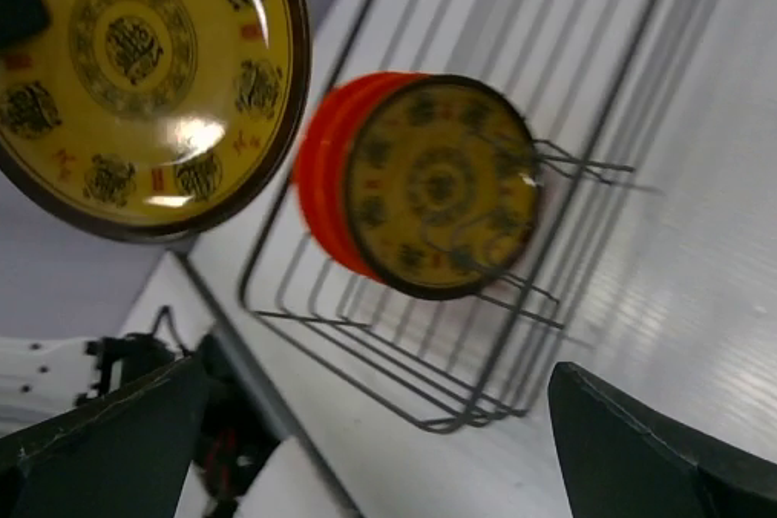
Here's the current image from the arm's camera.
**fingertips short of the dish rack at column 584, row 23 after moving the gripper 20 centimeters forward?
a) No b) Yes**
b

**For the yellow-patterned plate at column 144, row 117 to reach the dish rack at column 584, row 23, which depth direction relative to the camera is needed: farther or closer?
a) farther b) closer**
a

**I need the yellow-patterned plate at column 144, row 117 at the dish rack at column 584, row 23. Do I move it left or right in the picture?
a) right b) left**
a

